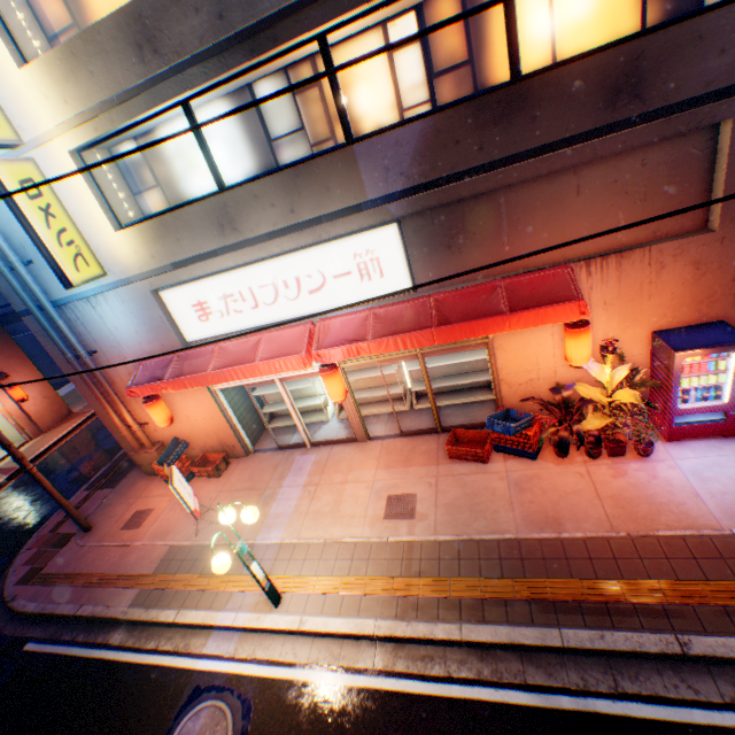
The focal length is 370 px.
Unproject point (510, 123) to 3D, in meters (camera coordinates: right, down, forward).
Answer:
(2.29, -3.91, 5.89)

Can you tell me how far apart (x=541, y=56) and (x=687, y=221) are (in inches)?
148

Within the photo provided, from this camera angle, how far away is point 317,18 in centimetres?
568

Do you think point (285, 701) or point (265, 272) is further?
point (265, 272)

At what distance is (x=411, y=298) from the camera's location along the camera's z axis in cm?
772

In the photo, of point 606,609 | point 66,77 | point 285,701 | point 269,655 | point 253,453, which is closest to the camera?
point 606,609

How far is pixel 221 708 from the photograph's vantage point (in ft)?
19.1

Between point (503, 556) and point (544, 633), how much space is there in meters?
1.24

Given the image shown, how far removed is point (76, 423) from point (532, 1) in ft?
74.1

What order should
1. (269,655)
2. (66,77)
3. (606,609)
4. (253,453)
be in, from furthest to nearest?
(253,453), (66,77), (269,655), (606,609)

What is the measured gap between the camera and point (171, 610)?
7355 millimetres

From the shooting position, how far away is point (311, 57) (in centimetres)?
676

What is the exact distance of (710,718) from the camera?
4250mm

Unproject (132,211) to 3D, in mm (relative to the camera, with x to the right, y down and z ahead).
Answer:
(-5547, -3675, 8680)

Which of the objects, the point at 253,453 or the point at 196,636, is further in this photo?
the point at 253,453

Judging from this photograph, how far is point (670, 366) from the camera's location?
6602 millimetres

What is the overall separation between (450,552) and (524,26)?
904 cm

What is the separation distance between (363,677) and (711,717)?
4.32 meters

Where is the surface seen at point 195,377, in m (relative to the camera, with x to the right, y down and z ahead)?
(-4.04, 0.23, 8.64)

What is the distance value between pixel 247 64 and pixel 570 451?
9.48m

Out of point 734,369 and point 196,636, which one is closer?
point 734,369

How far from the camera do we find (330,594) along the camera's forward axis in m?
6.67

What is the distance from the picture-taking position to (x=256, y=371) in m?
8.19
